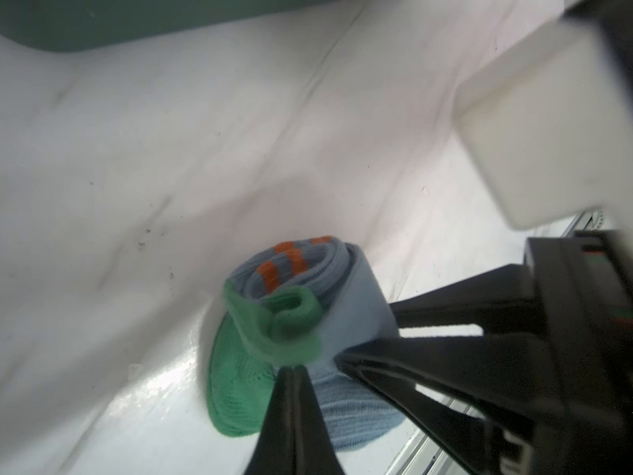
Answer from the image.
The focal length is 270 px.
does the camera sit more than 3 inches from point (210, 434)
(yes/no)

yes

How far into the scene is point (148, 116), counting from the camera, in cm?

10.8 centimetres, roughly.

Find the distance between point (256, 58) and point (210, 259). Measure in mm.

Close to 101 millimetres.

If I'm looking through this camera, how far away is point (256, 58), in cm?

Somewhere near 13.7 centimetres.

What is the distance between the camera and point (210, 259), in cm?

Around 12.8 centimetres.

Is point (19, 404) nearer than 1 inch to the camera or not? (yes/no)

no

